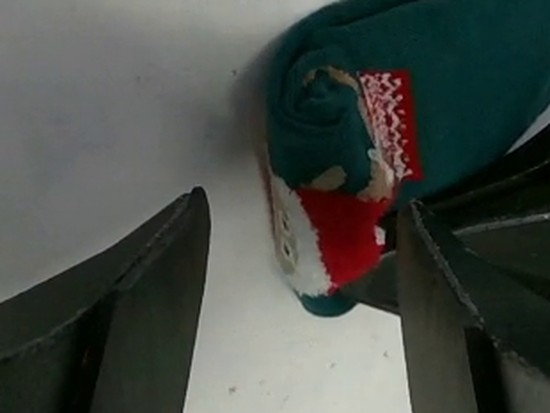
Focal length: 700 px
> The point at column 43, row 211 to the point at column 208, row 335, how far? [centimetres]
7.1 centimetres
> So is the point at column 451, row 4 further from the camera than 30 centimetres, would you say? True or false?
false
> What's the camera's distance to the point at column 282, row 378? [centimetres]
24.2 centimetres
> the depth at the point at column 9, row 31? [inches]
5.3 inches
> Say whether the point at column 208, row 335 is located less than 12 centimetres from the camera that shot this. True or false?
false
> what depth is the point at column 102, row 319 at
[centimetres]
8.7 centimetres
